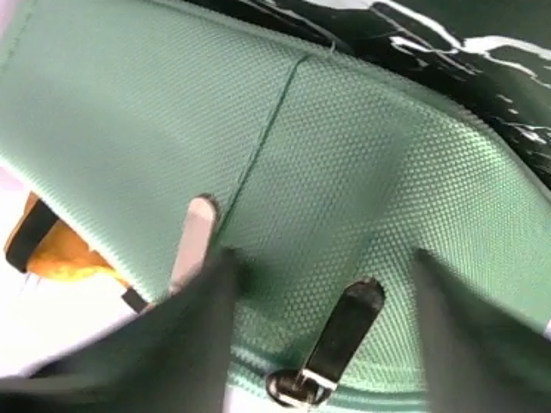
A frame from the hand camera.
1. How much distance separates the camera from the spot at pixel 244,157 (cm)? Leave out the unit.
15.7
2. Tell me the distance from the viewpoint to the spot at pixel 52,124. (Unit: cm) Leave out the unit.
22.7
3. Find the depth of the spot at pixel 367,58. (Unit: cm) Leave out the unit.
16.8
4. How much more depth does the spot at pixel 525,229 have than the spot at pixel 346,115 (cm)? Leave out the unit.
4.1
